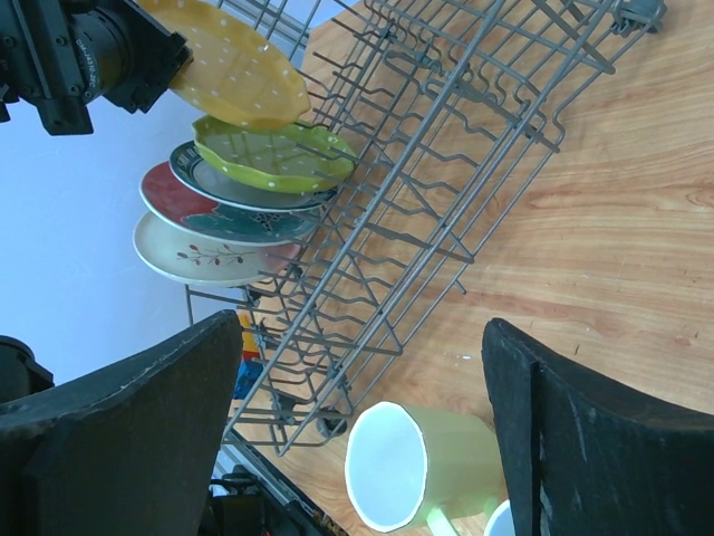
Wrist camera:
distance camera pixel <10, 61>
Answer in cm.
Around 29.0 cm

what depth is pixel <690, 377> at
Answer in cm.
Around 28.8 cm

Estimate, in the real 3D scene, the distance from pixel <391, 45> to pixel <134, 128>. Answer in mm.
Around 433 mm

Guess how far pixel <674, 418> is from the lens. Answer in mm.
Around 67 mm

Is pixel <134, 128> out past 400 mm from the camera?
Yes

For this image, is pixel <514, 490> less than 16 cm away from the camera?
Yes

